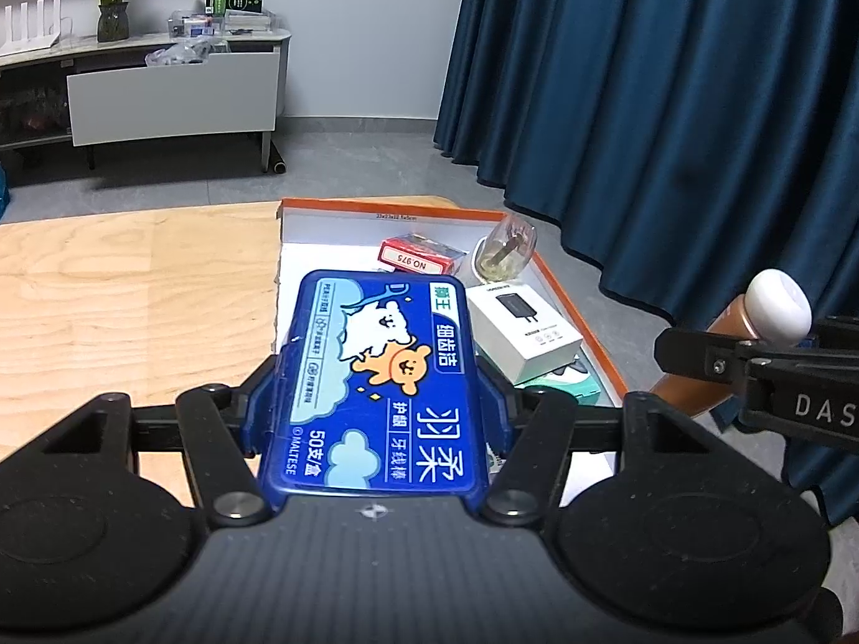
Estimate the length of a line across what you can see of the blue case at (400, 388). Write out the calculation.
True size ≈ 5.2 cm
Opposite edges: (276, 389), (477, 388)
Size in pixels = √((477 − 276)² + (389 − 388)²) = 201 px
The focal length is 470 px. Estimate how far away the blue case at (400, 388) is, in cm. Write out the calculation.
Depth = focal length × true size ÷ size in pixels = 470 × 5.2 ÷ 201 = 12.2 cm
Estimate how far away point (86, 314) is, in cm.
32.5
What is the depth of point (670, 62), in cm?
91.0
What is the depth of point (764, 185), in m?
0.752
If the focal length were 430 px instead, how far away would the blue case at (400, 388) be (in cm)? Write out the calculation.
Depth = focal length × true size ÷ size in pixels = 430 × 5.2 ÷ 201 = 11.1 cm
